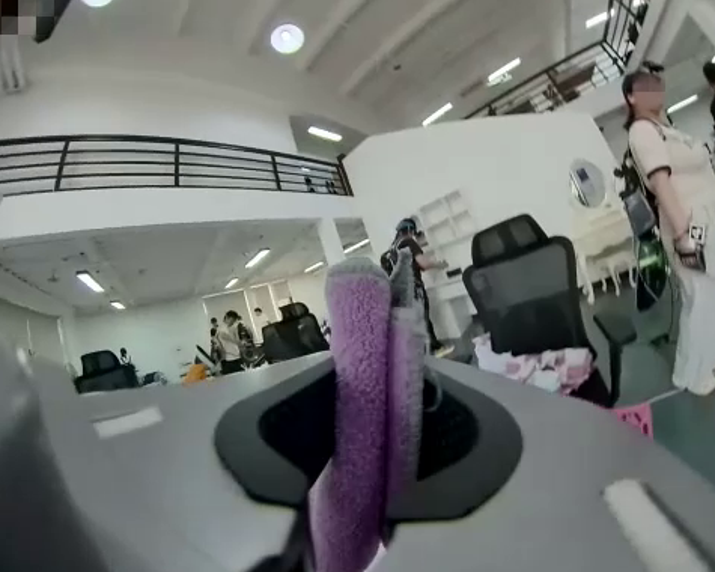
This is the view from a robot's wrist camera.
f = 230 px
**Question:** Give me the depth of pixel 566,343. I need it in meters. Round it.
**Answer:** 0.7

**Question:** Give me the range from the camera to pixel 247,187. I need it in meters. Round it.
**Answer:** 3.0

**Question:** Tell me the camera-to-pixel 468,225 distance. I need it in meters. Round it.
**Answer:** 2.8

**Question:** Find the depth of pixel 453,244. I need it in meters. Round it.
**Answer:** 3.1

